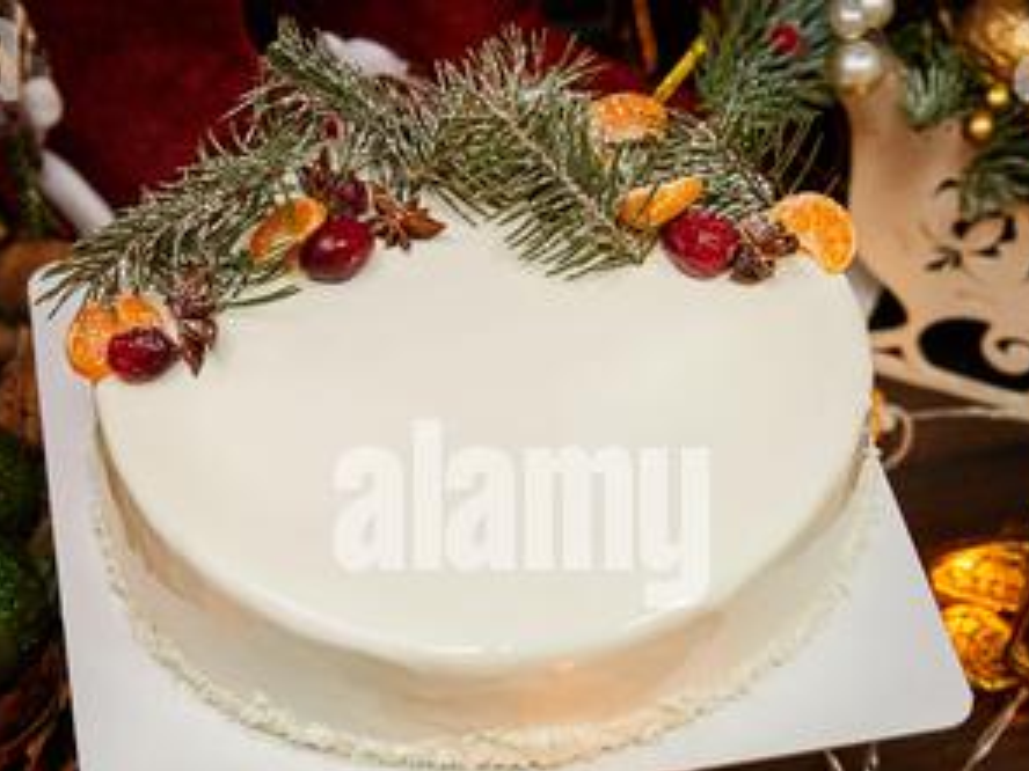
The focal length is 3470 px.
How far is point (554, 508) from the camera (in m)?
0.971
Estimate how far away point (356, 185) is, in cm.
102.1
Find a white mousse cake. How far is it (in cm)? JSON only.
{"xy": [450, 498], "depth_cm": 97.3}
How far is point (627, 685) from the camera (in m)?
0.965
